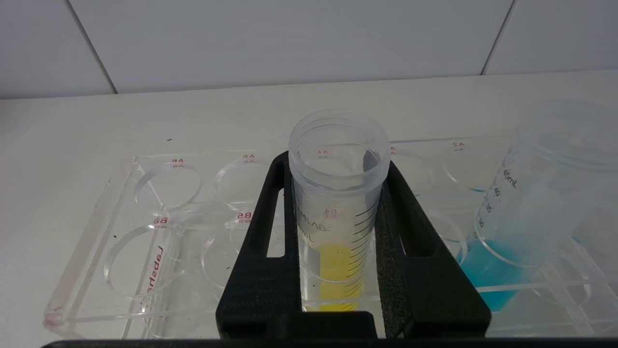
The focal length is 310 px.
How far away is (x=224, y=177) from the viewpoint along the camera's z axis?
247 mm

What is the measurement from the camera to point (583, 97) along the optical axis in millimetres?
312

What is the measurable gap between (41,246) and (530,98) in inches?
17.21

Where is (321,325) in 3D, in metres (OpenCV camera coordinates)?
(0.003, 0.030, 0.060)

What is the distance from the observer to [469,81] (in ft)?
1.094

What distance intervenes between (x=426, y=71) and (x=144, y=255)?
1.032 ft

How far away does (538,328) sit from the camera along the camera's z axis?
16.8 centimetres

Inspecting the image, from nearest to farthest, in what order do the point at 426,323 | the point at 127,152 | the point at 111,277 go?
1. the point at 426,323
2. the point at 111,277
3. the point at 127,152

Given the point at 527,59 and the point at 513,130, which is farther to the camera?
the point at 527,59

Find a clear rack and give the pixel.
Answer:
(145, 232)

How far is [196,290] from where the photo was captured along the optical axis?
0.184 meters

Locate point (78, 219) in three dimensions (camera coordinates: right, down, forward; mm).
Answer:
(-164, 34, 223)

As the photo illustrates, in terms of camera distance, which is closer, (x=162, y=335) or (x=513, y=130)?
(x=162, y=335)

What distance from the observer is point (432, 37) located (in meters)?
0.307

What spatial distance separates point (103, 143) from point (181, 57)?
4.36 inches

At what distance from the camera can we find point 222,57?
31.2cm

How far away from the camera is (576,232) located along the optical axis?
0.689 feet

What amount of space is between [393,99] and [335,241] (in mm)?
238
